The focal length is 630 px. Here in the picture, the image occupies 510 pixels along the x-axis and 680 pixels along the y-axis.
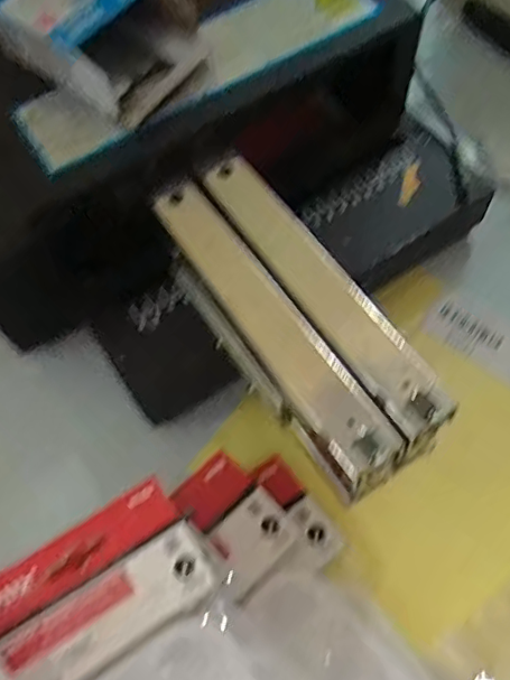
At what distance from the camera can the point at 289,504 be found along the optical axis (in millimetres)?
352

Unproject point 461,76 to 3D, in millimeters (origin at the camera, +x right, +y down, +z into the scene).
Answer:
(167, -213, 500)

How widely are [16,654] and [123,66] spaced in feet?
0.946

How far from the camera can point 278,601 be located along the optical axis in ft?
1.042

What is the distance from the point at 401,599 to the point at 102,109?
0.992 feet

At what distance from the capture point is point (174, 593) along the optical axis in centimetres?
29.2

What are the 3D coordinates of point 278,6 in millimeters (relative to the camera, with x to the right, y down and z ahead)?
(14, -193, 360)

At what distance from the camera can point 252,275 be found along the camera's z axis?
1.002 feet

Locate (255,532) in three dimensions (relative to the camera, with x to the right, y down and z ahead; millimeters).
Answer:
(0, 103, 336)

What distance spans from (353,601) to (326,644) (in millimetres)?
29

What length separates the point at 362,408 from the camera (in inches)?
10.48

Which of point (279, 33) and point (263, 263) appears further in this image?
point (279, 33)

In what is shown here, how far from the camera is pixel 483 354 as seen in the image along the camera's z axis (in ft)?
1.276

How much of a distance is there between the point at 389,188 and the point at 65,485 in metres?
0.268

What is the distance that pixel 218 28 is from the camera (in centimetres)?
34.8

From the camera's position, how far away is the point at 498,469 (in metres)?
0.359

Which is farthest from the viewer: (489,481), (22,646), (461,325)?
(461,325)

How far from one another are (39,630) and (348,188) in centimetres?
29.4

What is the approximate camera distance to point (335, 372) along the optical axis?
0.908 ft

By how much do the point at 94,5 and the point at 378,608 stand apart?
0.344 meters

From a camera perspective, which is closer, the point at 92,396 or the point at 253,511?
the point at 253,511

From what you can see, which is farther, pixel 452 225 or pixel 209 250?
pixel 452 225

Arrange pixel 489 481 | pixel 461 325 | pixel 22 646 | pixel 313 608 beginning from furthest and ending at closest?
pixel 461 325, pixel 489 481, pixel 313 608, pixel 22 646
